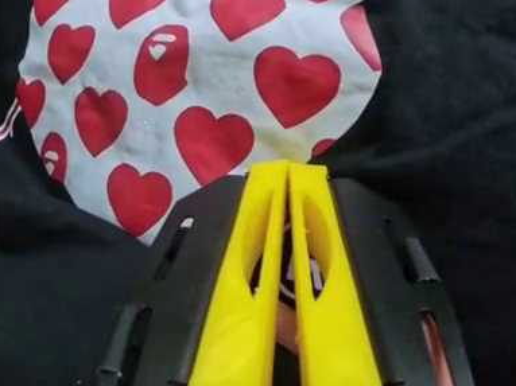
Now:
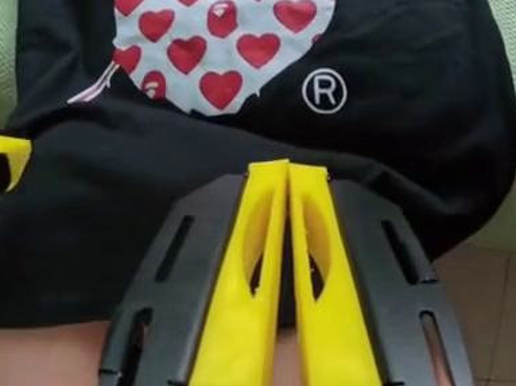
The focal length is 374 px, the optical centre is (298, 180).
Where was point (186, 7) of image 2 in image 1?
[115, 29]
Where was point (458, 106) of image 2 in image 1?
out of view
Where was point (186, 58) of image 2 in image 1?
[96, 128]
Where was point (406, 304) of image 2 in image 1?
on the gripper
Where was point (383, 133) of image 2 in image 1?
hidden
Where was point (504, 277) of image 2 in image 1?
out of view
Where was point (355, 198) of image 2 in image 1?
on the gripper
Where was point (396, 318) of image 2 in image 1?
on the gripper
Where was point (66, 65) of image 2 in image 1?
out of view
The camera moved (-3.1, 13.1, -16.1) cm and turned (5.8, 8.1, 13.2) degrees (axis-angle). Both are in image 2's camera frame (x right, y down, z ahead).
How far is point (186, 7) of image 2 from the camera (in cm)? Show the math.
In image 1: (115, 29)
Lens distortion: too large to triangulate
Depth ≈ 33.3 cm
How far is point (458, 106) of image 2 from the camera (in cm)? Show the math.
In image 1: out of view, so can't triangulate
Depth ≈ 30.9 cm
